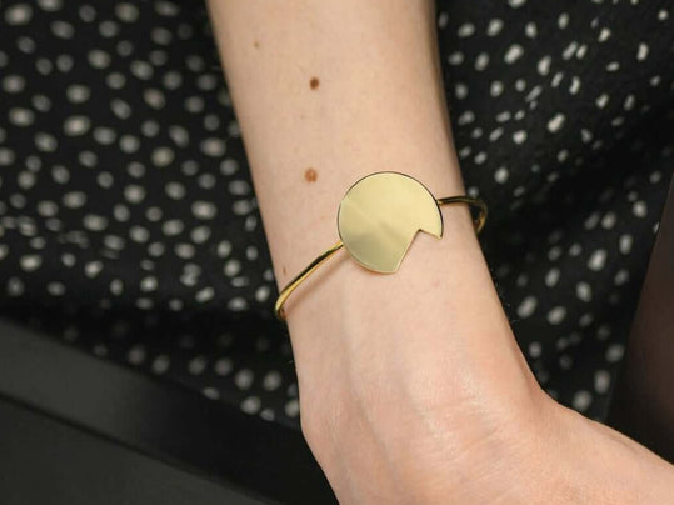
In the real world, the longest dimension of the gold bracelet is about 5.8 centimetres.
